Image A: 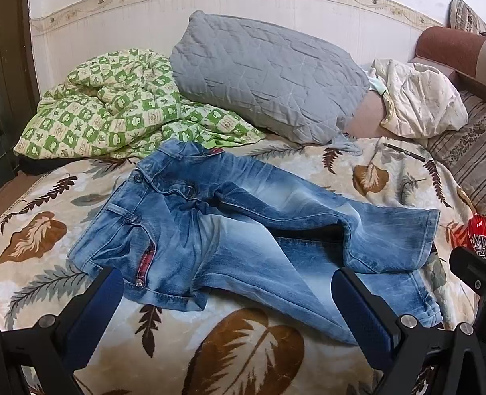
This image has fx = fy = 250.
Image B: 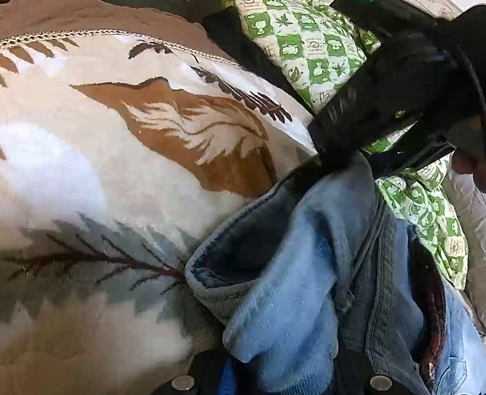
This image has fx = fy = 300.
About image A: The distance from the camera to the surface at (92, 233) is 11.6 inches.
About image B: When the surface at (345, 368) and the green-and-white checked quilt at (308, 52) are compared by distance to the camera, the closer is the surface at (345, 368).
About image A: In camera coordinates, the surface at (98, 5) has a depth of 26.9 inches.
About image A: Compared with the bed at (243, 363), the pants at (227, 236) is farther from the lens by 2.9 inches.
